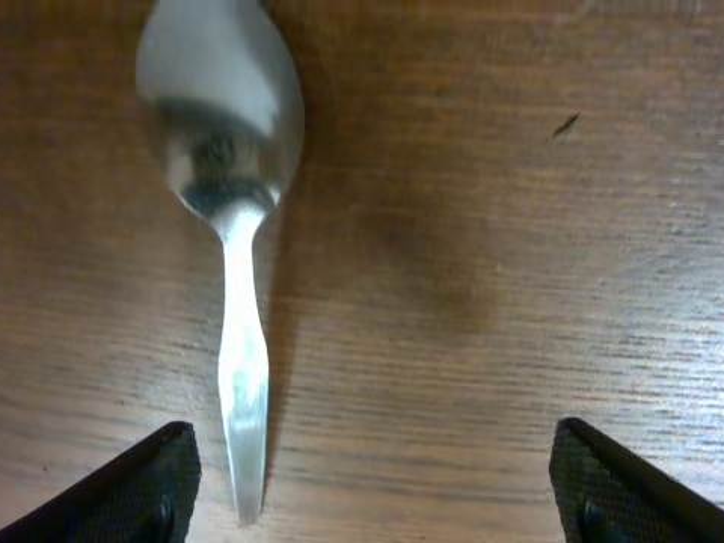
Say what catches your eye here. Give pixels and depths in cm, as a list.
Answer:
- spoon (234, 227): 9.4 cm

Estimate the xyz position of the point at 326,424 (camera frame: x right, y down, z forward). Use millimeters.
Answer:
(-9, 40, 127)

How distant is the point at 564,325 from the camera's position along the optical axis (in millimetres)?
107

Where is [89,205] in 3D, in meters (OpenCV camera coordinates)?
(-0.059, -0.014, 0.107)

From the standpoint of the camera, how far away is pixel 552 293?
10.4cm

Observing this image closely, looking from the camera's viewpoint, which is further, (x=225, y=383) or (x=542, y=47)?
(x=225, y=383)

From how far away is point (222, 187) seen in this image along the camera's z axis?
0.305 feet

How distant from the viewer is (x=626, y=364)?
110mm

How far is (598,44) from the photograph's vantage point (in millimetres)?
83

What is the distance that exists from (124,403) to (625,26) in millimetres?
141

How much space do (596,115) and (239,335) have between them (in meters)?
0.081

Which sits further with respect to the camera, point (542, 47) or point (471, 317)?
point (471, 317)

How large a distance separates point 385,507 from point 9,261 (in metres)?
0.114

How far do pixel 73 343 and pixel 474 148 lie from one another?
0.351 feet

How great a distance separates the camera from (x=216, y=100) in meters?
0.088

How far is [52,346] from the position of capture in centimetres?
12.5

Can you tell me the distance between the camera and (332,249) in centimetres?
10.5
